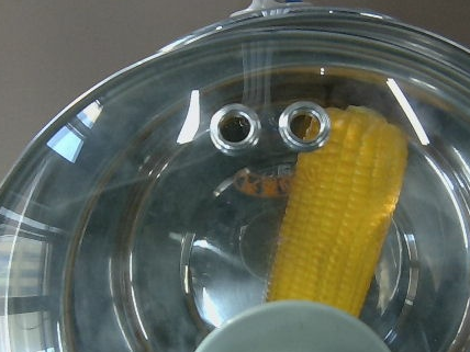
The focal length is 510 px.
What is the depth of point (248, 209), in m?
0.286
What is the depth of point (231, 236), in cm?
29.0
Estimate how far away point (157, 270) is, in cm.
27.8
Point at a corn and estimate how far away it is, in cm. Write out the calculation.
Position in the image: (346, 182)
Edge pixels: (289, 197), (389, 222)
Size in the image = √((389 − 289)² + (222 − 197)²) = 103 px
Actual size ≈ 4.8 cm
Distance from the camera = focal length × actual size ÷ size in the image = 510 × 4.8 ÷ 103 = 23.8 cm
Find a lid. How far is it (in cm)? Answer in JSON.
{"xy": [124, 239], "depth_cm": 25.0}
